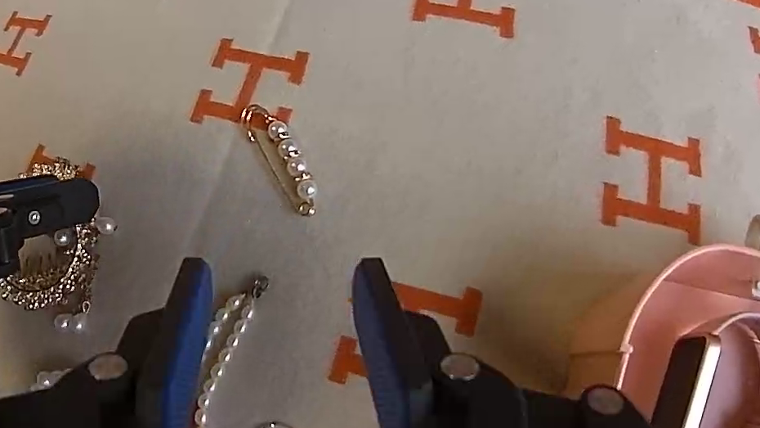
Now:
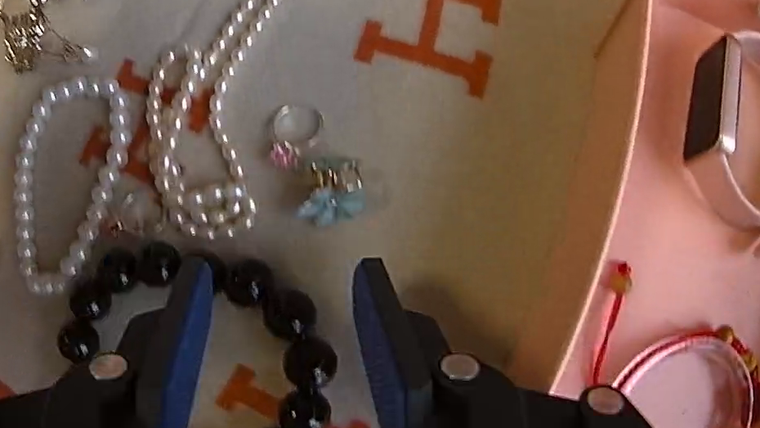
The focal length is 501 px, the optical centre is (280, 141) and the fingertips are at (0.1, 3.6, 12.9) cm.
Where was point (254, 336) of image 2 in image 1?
out of view
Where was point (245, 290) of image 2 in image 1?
out of view
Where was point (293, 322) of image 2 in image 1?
out of view
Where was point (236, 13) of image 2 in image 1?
[211, 323]
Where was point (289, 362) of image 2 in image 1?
out of view
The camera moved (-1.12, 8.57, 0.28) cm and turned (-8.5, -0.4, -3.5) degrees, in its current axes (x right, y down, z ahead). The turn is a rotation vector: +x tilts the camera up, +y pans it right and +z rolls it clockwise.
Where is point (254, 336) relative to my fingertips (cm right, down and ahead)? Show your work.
Match in image 1: out of view, so can't triangulate
Estimated depth ≈ 14.6 cm
Right of the camera ≈ -0.8 cm
Down from the camera ≈ 6.0 cm
Offset = (right, down, depth) − fingertips = (-0.8, 6.0, 14.6) − (0.1, 3.6, 12.9) = (-0.9, 2.4, 1.7) cm
If I closed now, would that point be between the fingertips? no
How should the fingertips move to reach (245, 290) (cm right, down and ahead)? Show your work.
Match in image 1: out of view, so can't triangulate
Estimated depth ≈ 14.0 cm
Right of the camera = (x − centre x) × depth ÷ focal length = (245 − 280) × 14.0 ÷ 501 = -1.0 cm
Down from the camera = (y − centre y) × depth ÷ focal length = (290 − 141) × 14.0 ÷ 501 = 4.2 cm
Offset = (right, down, depth) − fingertips = (-1.0, 4.2, 14.0) − (0.1, 3.6, 12.9) = (-1.1, 0.6, 1.1) cm
If I closed now, would that point be between the fingertips? maybe
